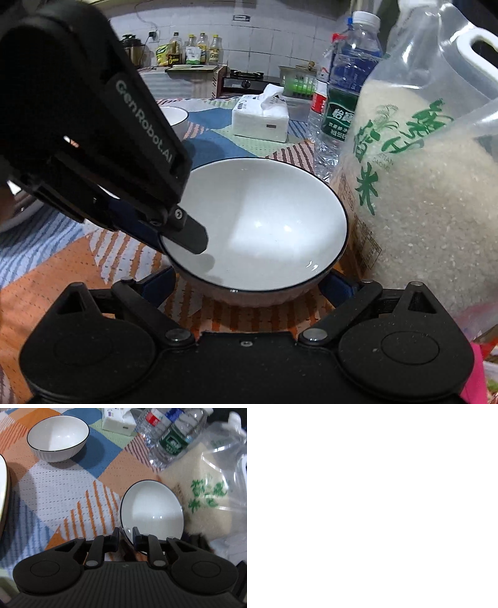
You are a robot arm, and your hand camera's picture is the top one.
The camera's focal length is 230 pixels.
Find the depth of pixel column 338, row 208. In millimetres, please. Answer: approx. 146 mm
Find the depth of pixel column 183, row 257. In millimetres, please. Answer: approx. 143 mm
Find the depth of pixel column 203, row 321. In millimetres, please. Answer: approx. 145 mm
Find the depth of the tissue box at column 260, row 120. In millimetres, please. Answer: approx. 368 mm
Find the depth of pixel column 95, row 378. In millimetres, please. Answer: approx. 34 mm
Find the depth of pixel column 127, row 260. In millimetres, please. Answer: approx. 176 mm
